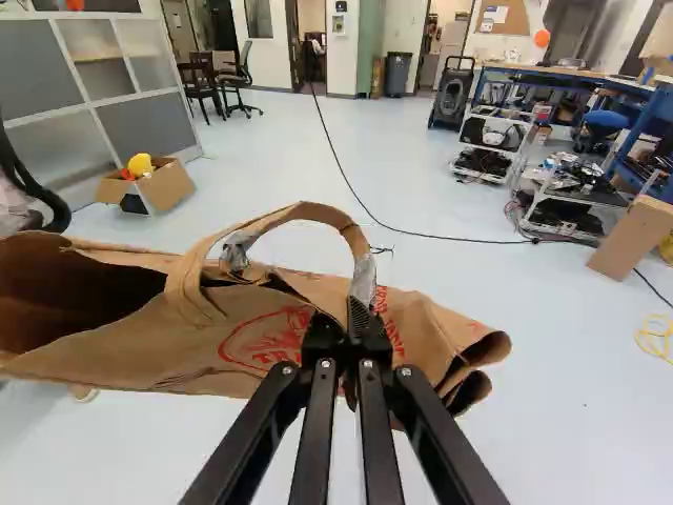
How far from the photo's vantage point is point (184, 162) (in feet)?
8.621

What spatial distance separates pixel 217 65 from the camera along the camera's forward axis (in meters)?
3.824

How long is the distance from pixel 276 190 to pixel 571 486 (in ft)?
7.846

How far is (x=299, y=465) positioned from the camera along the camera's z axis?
8.5cm

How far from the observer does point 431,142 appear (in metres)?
3.535

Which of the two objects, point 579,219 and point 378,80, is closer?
point 579,219

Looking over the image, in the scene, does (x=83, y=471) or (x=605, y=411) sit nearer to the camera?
(x=83, y=471)

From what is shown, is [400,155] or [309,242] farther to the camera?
[400,155]

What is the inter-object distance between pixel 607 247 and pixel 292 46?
7063 millimetres

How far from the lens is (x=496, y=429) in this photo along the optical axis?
880 mm

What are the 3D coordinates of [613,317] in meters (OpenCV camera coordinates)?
(1.404, 0.284, 1.277)

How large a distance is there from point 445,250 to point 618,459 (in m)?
1.173

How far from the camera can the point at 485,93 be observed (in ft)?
11.329

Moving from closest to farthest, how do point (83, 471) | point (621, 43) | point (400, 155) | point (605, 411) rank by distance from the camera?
1. point (83, 471)
2. point (605, 411)
3. point (400, 155)
4. point (621, 43)

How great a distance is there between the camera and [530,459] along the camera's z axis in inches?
32.04

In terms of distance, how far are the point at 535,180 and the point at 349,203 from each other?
51.88 inches

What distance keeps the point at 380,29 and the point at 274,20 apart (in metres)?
2.331

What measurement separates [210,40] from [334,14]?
3.346m

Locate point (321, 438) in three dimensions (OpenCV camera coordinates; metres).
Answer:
(-0.009, 0.066, 0.094)

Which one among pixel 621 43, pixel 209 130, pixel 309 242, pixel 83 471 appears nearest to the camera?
pixel 83 471

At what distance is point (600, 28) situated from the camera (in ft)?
14.033

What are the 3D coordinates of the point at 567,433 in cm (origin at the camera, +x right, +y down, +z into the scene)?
(79.3, 61.1, 86.9)

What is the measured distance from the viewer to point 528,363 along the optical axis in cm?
107.4
